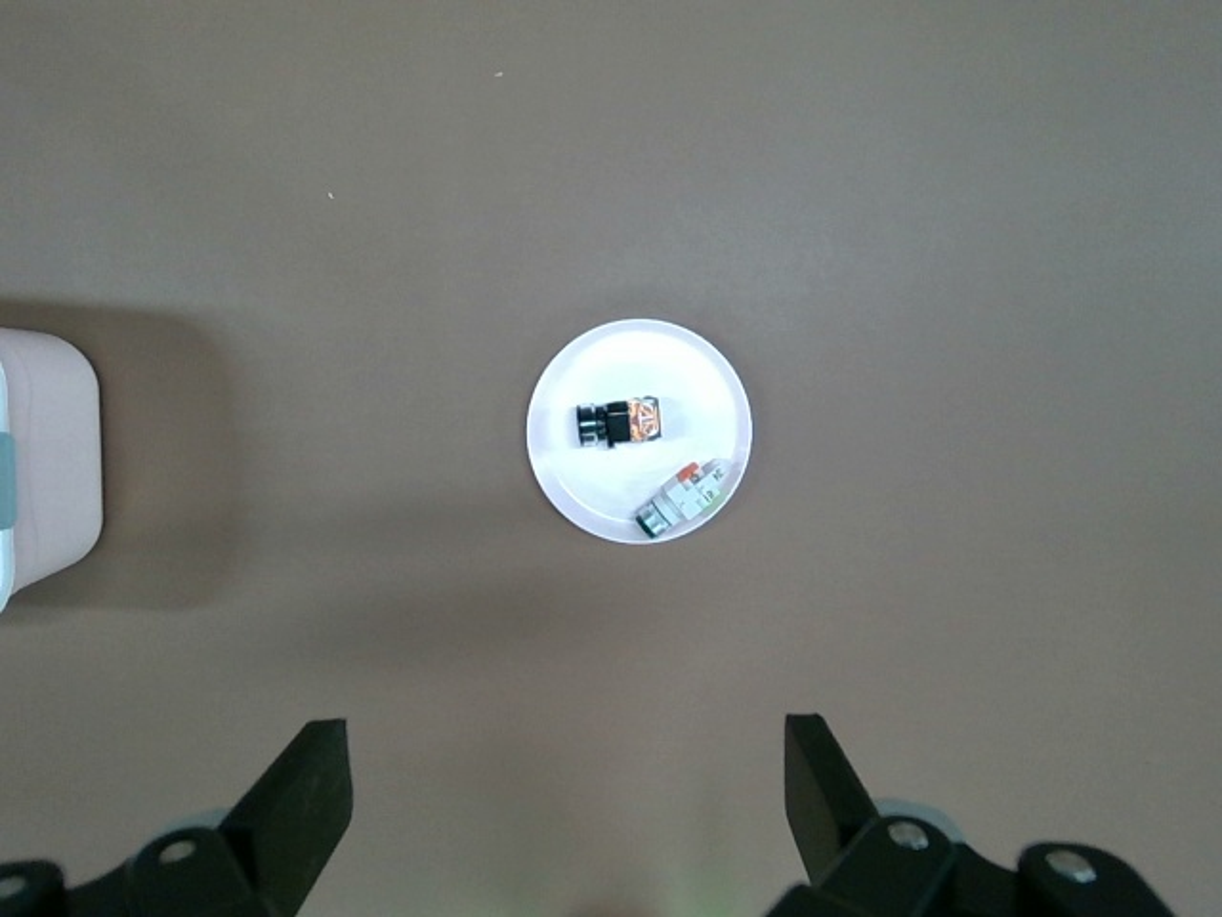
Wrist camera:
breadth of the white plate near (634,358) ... 18.5 centimeters
